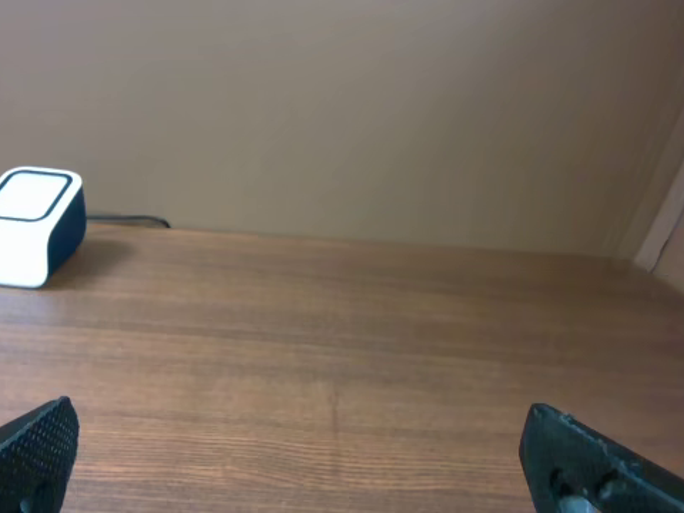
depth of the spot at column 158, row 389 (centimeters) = 34.4
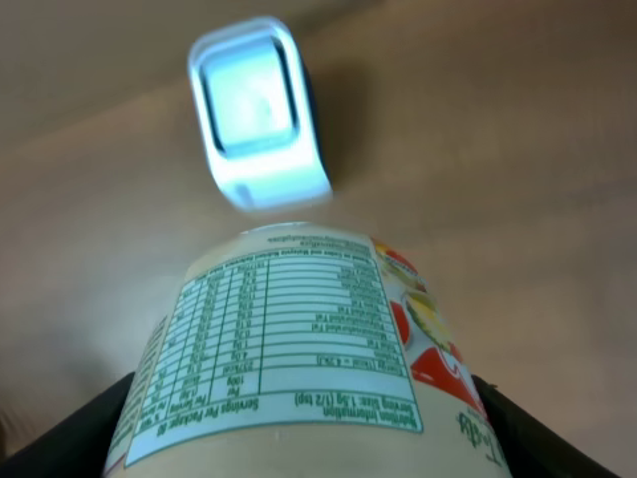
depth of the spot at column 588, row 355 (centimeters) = 30.8
